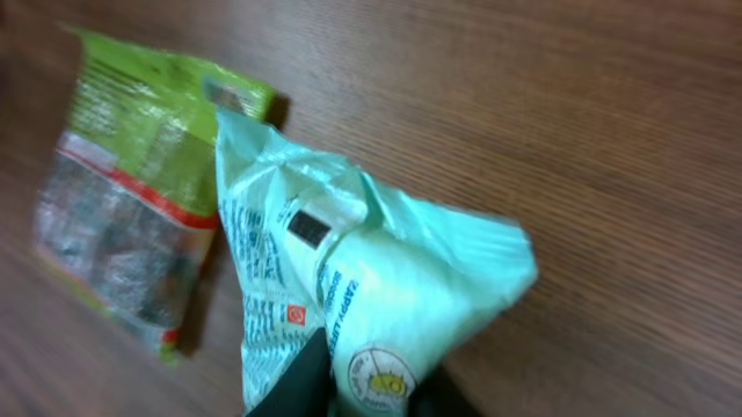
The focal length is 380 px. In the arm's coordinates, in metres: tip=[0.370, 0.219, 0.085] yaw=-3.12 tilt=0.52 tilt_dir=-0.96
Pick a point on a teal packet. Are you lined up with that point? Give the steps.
Teal packet: at (372, 264)
Where the gripper would land: (366, 345)
Offset right in the image ≈ 0.006 m
Offset up in the image ≈ 0.023 m
Image right, in the arm's axes = (cos(yaw), sin(yaw)) = (cos(-3.12), sin(-3.12)) = (-1.000, -0.022)
Image up, in the arm's axes = (-sin(yaw), cos(yaw)) = (0.022, -1.000)
Move = offset right · image right + offset up · image up = 0.006 · (-1.000, -0.022) + 0.023 · (0.022, -1.000) = (-0.005, -0.023) m
New position = tip + move = (0.370, 0.219) + (-0.005, -0.023) = (0.365, 0.196) m
Length of the move = √((-0.005)² + (-0.023)²) = 0.024 m
Lined up (within 0.02 m)? 0.024 ≥ 0.02, so no
